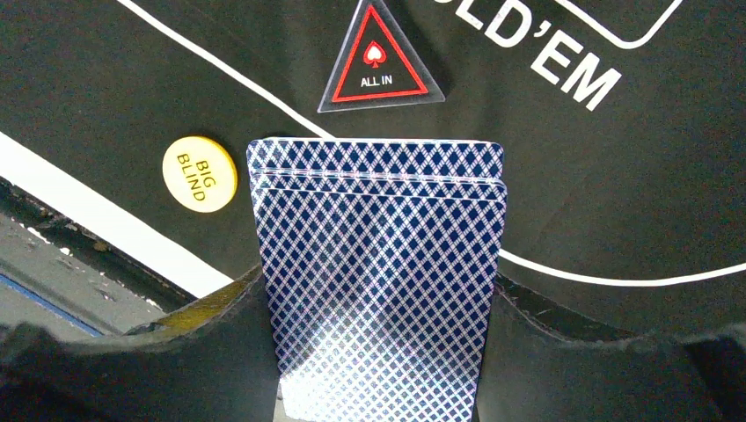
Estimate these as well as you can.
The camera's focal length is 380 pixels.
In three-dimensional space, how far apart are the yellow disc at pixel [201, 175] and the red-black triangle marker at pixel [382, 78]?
134 millimeters.
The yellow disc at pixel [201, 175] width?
50 millimeters.
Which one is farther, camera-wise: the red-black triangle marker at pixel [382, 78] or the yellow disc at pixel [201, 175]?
The yellow disc.
